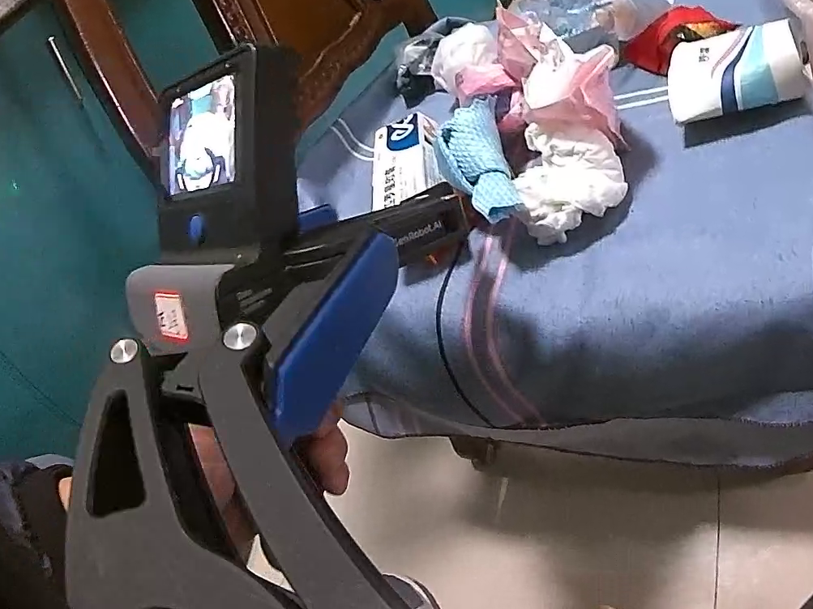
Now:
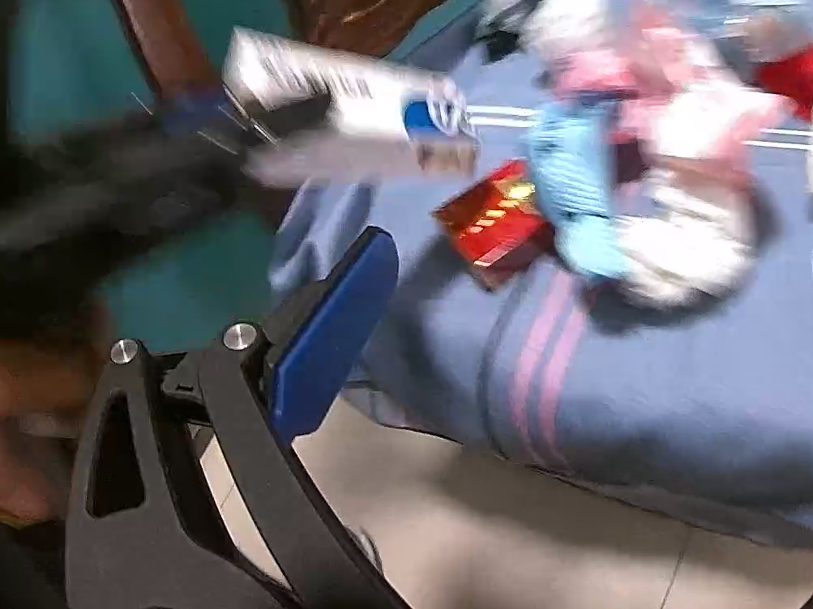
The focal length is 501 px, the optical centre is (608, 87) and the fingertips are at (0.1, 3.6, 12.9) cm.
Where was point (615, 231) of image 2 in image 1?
[509, 179]
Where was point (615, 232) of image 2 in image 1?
[509, 180]
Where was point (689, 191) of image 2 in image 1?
[557, 135]
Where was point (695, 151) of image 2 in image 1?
[549, 101]
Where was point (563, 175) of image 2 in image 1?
[462, 149]
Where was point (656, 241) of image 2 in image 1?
[543, 180]
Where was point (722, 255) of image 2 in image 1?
[596, 180]
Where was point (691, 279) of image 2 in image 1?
[575, 204]
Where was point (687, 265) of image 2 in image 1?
[570, 193]
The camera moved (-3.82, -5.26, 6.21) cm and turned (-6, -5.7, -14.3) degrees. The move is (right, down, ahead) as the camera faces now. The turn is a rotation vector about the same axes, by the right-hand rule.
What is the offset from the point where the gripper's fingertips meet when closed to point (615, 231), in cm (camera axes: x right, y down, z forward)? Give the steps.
Match in image 1: (509, 179)
Lens distortion: small
Without the rotation = (509, 179) rotated by (6, 5.7, 14.3) degrees = (548, 105)
Disparity in y = 105 - 231 = -126 px
Pixels from centre = 105 - 87 = 18 px
Depth = (focal length * move down - pixels from centre * move ahead) / disparity = (501 * (-5.26) - 18 * 6.21) / (-126) = (-2635.26 - 111.78) / (-126) = -2747.04 / (-126) = 21.8 cm
Right of the camera = (x - centre x) * depth / focal length = (615 - 608) * 21.8 / 501 = 0.3 cm
Down from the camera = (y - centre y) * depth / focal length = (231 - 87) * 21.8 / 501 = 6.3 cm
Offset = (right, down, depth) - fingertips = (0.3, 6.3, 21.8) - (0.1, 3.6, 12.9) = (0.2, 2.7, 8.9) cm
Between the fingers? no
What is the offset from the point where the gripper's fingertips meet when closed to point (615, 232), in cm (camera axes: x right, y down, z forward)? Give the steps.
Match in image 1: (509, 180)
Lens distortion: small
Without the rotation = (509, 180) rotated by (6, 5.7, 14.3) degrees = (547, 106)
Disparity in y = 106 - 232 = -126 px
Pixels from centre = 106 - 87 = 19 px
Depth = (focal length * move down - pixels from centre * move ahead) / disparity = (501 * (-5.26) - 19 * 6.21) / (-126) = (-2635.26 - 117.99) / (-126) = -2753.25 / (-126) = 21.9 cm
Right of the camera ~ 0.3 cm
Down from the camera ~ 6.5 cm
Offset = (right, down, depth) - fingertips = (0.3, 6.5, 21.9) - (0.1, 3.6, 12.9) = (0.2, 2.9, 9.0) cm
Between the fingers? no
